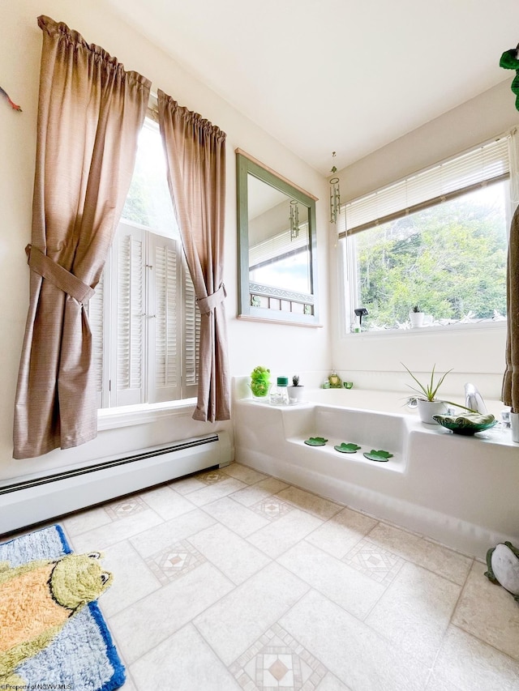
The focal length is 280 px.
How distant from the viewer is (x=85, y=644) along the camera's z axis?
75 cm

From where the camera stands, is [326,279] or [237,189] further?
[326,279]

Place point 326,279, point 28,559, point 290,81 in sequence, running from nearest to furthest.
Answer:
point 28,559 < point 290,81 < point 326,279

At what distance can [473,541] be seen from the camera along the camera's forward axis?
110 cm

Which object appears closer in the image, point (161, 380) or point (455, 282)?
point (161, 380)

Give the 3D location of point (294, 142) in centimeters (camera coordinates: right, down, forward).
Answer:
(33, -187, 257)

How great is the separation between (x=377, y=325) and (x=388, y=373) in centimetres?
48

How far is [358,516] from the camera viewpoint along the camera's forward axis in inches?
54.0

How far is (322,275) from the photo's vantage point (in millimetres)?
2957

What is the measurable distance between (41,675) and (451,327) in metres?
2.67

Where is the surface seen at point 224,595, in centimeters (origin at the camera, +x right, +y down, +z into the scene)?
(-12, 82, 92)

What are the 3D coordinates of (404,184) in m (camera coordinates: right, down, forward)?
(1.27, -1.42, 2.46)

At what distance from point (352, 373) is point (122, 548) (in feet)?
7.47

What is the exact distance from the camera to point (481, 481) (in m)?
1.09

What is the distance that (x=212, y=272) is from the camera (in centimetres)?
192

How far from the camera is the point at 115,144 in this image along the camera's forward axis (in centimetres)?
151

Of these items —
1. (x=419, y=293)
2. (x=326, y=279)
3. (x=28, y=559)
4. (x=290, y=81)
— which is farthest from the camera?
(x=326, y=279)

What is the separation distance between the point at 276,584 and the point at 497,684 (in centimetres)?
59

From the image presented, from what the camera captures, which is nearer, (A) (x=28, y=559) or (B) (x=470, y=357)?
(A) (x=28, y=559)

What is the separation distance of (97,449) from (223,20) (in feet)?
8.37

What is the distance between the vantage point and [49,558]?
1075 mm

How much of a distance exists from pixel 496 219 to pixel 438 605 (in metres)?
2.45

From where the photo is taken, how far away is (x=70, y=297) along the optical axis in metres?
1.30
